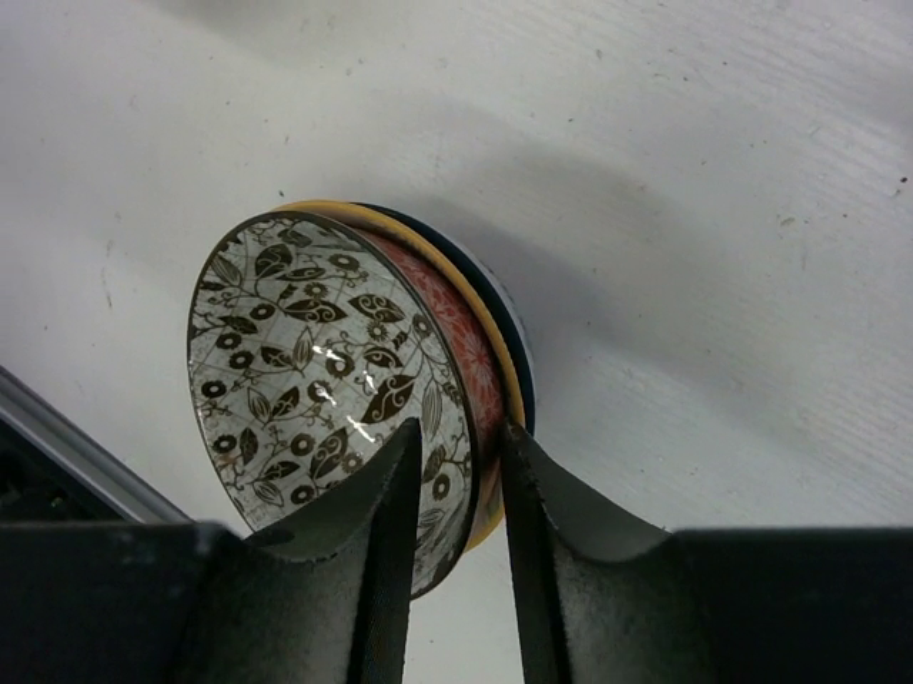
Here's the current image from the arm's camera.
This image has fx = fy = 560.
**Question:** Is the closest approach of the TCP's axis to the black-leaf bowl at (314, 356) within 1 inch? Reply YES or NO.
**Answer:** NO

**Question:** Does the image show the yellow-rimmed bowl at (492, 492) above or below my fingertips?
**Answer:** The yellow-rimmed bowl at (492, 492) appears below the fingertips in the image.

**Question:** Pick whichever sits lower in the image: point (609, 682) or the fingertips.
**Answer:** Point (609, 682) is lower in the image.

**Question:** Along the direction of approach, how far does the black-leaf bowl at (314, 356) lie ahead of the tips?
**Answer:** 50 millimetres along the approach axis.

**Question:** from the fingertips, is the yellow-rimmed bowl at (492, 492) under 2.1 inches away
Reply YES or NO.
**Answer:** YES

